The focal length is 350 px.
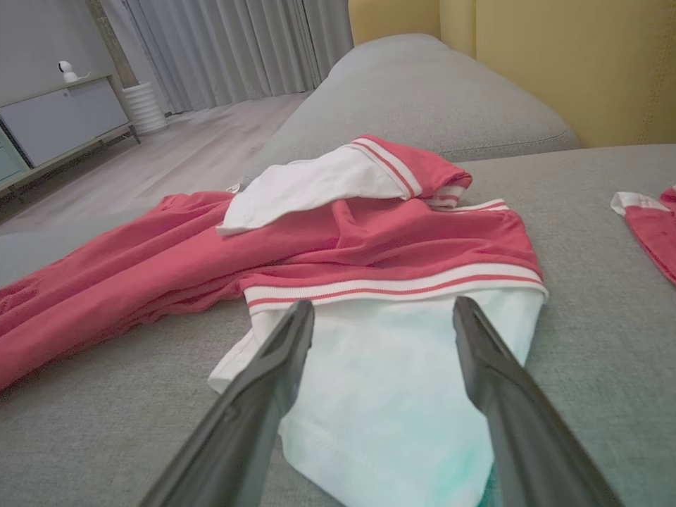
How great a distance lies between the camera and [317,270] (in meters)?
0.207

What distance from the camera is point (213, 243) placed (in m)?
0.228

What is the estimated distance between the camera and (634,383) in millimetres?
122

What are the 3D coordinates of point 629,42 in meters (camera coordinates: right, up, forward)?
(0.377, 0.277, 0.419)

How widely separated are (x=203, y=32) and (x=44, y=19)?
1.190 metres

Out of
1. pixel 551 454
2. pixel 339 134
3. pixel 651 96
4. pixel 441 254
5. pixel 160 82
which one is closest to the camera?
pixel 551 454

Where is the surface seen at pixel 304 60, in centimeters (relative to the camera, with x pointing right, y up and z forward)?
(-29.3, 174.5, 333.8)

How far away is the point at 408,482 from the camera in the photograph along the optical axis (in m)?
0.115

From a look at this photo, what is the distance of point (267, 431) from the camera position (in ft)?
0.241

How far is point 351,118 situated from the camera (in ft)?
2.089

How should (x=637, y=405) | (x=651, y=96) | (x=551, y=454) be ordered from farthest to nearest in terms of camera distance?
(x=651, y=96), (x=637, y=405), (x=551, y=454)

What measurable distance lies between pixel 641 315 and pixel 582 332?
0.031m

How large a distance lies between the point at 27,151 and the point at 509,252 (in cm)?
261.0

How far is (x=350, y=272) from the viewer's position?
0.199 meters

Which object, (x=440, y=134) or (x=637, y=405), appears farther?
(x=440, y=134)

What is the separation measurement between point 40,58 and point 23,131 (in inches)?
31.72

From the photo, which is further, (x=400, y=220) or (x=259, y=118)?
(x=259, y=118)

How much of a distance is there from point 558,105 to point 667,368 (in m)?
0.646

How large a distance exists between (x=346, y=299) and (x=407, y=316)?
0.033m

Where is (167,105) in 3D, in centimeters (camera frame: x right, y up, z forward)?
(-168.5, 147.4, 377.4)

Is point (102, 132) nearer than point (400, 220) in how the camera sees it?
No

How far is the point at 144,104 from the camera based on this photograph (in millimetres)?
3011

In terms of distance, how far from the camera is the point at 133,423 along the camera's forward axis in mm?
164
